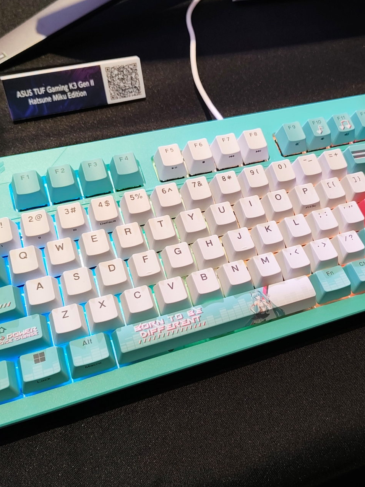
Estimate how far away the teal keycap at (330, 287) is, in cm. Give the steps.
Opposite edges: (314, 289), (348, 278)
Physical size ≈ 2.1 cm
Apparent size = √((348 - 314)² + (289 - 278)²) = 36 px
Focal length ≈ 510 px
Distance = focal length · physical size / apparent size = 510 · 2.1 / 36 = 29.8 cm
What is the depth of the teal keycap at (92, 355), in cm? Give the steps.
Opposite edges: (69, 363), (113, 351)
Physical size ≈ 2.3 cm
Apparent size = √((113 - 69)² + (363 - 351)²) = 46 px
Distance = focal length · physical size / apparent size = 510 · 2.3 / 46 = 25.5 cm
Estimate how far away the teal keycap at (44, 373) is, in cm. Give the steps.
Opposite edges: (21, 375), (66, 363)
Physical size ≈ 2.3 cm
Apparent size = √((66 - 21)² + (375 - 363)²) = 47 px
Distance = focal length · physical size / apparent size = 510 · 2.3 / 47 = 25.0 cm
